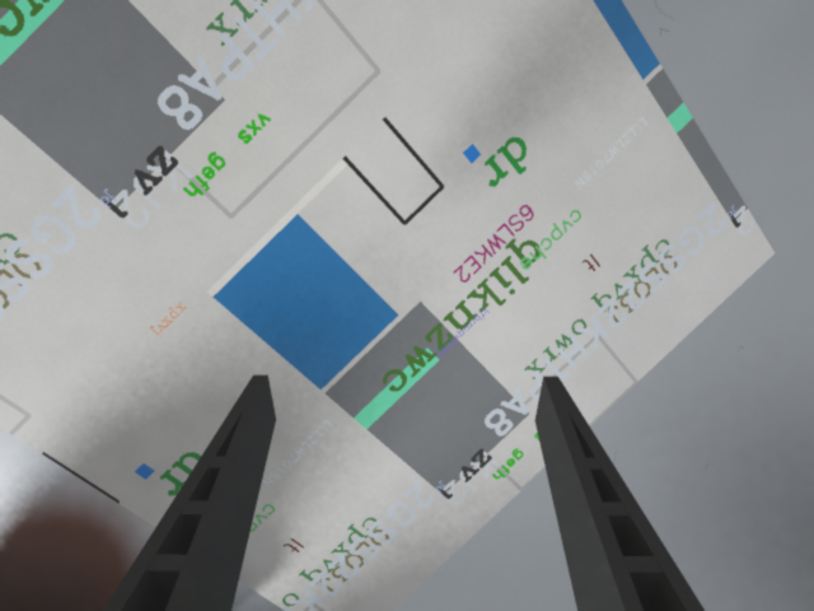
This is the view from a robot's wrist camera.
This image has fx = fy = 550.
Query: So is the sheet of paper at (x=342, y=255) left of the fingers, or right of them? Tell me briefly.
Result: From what I can see, left.
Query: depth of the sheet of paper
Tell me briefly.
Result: Roughly 160 mm from the viewpoint.
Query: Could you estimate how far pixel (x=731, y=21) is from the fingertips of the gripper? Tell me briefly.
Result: Close to 152 mm.
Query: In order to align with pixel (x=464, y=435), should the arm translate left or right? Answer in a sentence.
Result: For pixel (x=464, y=435), it's right.
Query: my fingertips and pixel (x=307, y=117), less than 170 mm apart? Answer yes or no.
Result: yes
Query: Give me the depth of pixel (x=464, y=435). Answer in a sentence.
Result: That's 187 mm.
